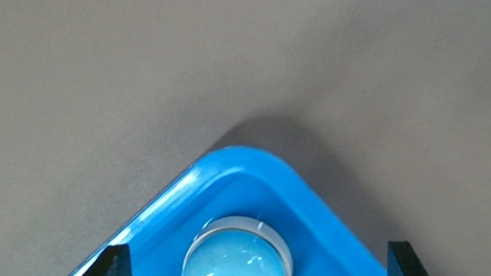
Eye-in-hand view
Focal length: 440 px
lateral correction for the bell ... Left
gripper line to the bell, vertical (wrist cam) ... 4.3cm down
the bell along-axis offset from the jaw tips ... 6.2cm
